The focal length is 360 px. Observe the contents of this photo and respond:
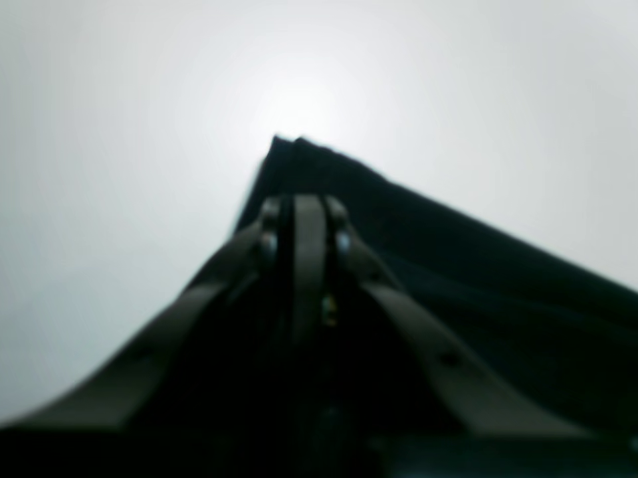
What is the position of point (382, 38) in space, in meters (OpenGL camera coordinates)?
(0.033, 0.107, -0.195)

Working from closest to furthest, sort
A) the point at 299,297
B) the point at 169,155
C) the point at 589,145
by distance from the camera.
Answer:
the point at 299,297
the point at 169,155
the point at 589,145

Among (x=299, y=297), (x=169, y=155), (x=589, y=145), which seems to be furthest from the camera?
(x=589, y=145)

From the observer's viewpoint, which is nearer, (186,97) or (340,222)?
(340,222)

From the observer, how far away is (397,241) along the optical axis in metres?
0.176

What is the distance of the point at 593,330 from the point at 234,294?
0.196m

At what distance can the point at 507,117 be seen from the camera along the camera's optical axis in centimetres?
20.8

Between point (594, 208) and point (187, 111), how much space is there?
0.227 metres

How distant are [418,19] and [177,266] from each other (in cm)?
18.2

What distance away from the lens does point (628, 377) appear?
19.3 cm

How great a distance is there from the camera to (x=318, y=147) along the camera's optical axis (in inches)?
7.00

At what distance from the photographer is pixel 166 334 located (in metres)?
0.065

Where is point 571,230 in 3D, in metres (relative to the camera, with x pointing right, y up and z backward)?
(0.139, 0.005, -0.209)

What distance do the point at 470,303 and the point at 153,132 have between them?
171mm

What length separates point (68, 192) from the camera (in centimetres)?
15.1

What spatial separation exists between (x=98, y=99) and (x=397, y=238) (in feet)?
0.500

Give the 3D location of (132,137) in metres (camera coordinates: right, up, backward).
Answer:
(-0.085, 0.046, -0.159)

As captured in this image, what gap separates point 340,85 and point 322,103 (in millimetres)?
14

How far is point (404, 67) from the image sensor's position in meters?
0.196

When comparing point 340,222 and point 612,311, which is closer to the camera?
point 340,222

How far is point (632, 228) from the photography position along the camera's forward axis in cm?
21.9

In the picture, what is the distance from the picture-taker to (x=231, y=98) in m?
0.172

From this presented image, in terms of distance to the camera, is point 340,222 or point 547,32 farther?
point 547,32
